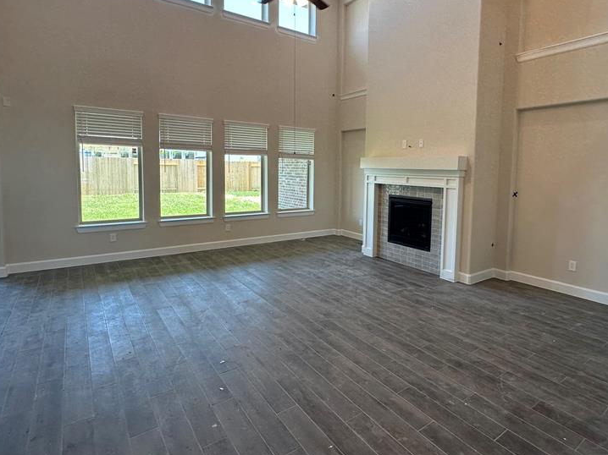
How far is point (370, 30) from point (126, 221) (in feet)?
16.4

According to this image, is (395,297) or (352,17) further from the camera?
(352,17)

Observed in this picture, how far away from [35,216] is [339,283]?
4217 millimetres

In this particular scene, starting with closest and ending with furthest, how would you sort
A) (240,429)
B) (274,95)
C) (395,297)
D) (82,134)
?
(240,429) → (395,297) → (82,134) → (274,95)

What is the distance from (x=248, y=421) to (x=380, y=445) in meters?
0.75

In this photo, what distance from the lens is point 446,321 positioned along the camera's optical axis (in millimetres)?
3374

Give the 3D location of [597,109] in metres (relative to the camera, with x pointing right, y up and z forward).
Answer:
(3.30, 1.33, 3.57)

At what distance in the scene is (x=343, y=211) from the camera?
7637 mm

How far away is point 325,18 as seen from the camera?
685 centimetres

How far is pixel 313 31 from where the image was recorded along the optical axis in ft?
22.4

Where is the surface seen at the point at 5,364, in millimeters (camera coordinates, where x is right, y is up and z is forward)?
(-2148, -973, 2819)

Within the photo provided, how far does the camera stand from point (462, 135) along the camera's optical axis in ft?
14.0

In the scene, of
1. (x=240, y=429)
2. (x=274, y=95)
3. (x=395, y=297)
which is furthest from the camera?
(x=274, y=95)

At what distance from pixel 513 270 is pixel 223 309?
12.3 ft

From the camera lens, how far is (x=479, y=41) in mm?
3946

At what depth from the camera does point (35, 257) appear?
5.11 m

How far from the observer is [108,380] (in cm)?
259

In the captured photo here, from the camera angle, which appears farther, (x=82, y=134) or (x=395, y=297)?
(x=82, y=134)

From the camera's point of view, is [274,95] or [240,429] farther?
[274,95]

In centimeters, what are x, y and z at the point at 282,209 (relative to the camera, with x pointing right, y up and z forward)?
(-40, 41, 704)

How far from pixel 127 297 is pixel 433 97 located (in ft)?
15.0

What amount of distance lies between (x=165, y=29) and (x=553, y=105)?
5681 mm

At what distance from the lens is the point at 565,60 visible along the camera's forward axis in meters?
3.71
